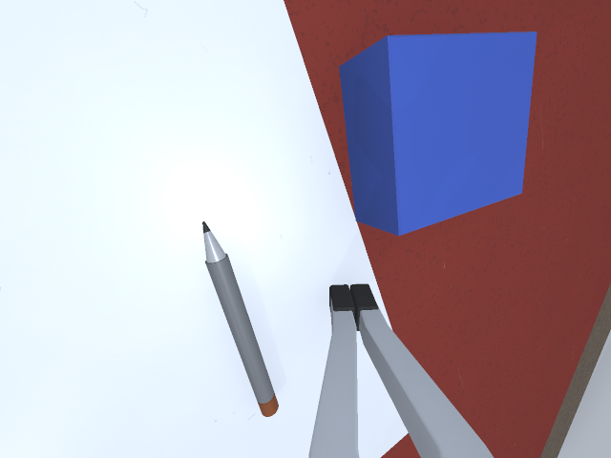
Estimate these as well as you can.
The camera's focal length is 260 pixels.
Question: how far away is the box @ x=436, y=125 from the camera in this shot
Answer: about 10.1 centimeters

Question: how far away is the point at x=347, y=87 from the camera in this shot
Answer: about 11.1 centimeters

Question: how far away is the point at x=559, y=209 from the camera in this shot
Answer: about 21.2 centimeters

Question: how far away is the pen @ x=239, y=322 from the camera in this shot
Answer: about 11.2 centimeters

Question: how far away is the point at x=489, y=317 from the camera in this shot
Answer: about 20.7 centimeters

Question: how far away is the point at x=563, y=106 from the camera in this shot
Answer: about 18.4 centimeters

